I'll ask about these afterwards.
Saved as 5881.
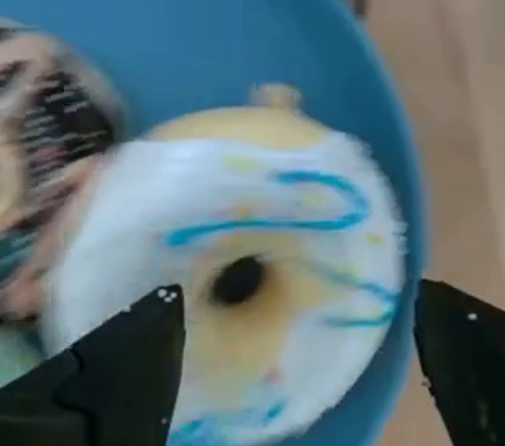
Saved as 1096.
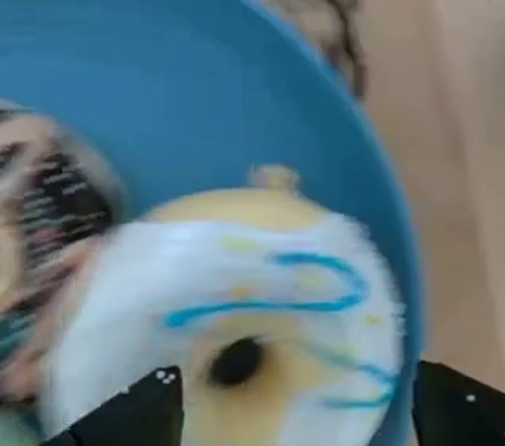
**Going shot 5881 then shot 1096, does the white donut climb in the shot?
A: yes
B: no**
B

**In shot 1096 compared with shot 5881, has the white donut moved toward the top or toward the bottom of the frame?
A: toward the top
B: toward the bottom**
B

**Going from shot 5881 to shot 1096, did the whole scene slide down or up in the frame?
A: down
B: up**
A

